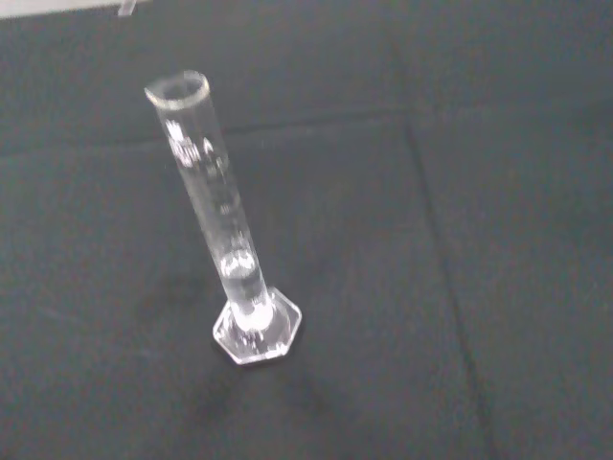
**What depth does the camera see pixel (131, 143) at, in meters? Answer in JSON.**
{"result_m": 0.589}

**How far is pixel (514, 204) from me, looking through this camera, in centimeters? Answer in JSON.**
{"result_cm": 46.8}

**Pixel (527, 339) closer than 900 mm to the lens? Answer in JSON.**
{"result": true}

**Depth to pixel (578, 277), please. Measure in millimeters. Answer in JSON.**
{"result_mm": 412}

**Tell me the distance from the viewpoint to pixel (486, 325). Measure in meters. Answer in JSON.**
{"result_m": 0.393}

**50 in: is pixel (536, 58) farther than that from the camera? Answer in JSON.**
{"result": false}

